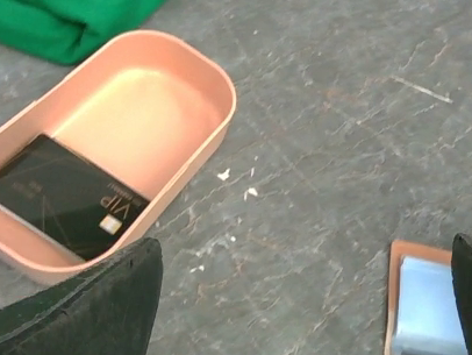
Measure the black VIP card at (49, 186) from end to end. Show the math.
True span: about 8.4 cm
Edge pixels: (11, 159), (119, 236)
Apparent span = sqrt((119 - 11)^2 + (236 - 159)^2) = 133 px
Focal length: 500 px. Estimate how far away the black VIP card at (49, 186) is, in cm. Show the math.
Depth = focal length * true span / apparent span = 500 * 8.4 / 133 = 31.6 cm
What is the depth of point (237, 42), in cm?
45.0
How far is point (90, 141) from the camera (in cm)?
35.7
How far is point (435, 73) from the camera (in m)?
0.521
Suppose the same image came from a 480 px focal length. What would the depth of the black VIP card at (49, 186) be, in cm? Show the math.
Depth = focal length * true span / apparent span = 480 * 8.4 / 133 = 30.3 cm
